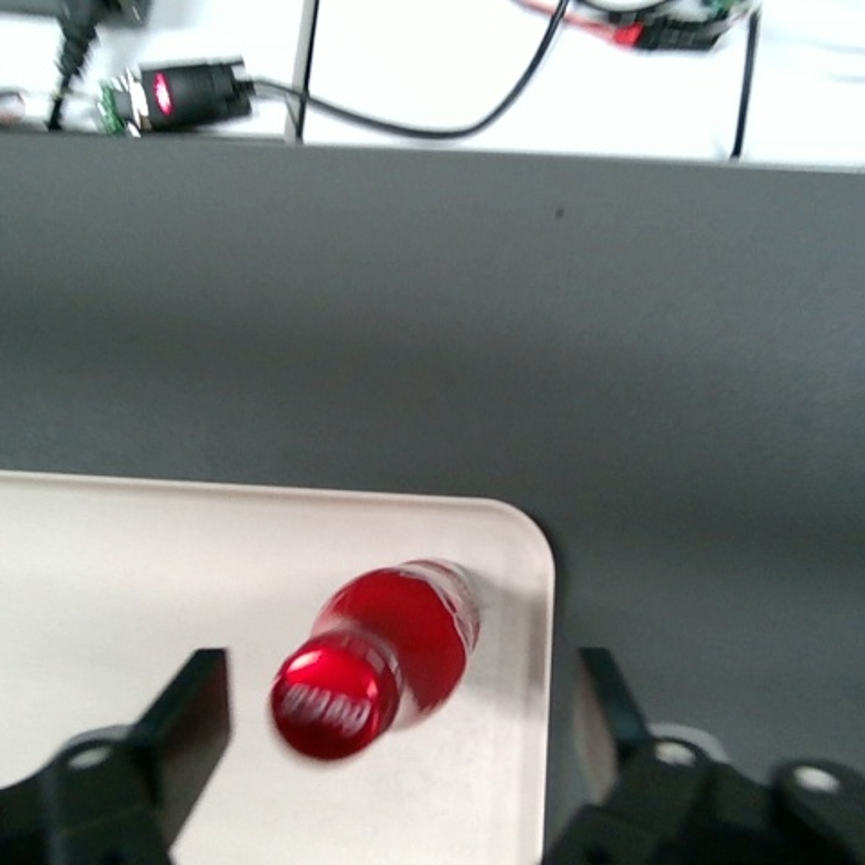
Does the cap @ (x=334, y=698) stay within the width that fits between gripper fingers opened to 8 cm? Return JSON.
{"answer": true}
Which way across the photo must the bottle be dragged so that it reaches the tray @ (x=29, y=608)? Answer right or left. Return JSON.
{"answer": "left"}
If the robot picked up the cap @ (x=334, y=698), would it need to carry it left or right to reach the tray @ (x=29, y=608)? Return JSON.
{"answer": "left"}
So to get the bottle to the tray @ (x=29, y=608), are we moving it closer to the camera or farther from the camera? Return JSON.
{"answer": "farther"}
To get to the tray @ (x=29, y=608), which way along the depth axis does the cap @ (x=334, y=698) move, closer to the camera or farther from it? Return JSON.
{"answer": "farther"}
